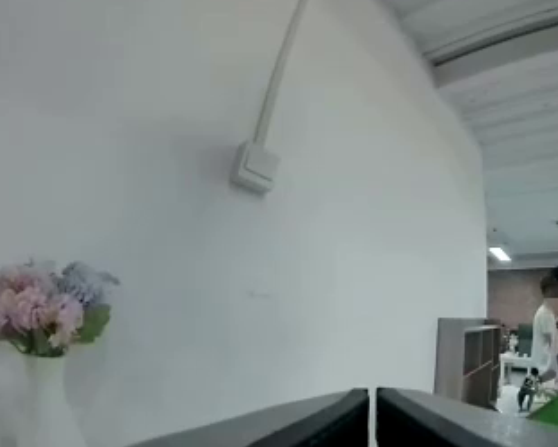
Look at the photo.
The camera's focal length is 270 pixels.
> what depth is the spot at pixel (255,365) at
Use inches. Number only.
21.9
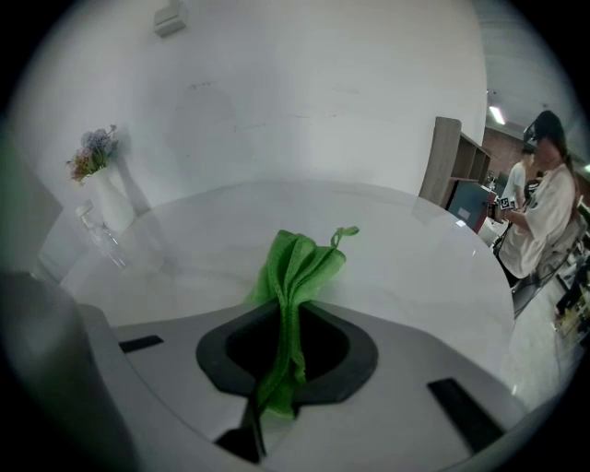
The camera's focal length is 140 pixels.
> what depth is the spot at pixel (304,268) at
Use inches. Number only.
4.3
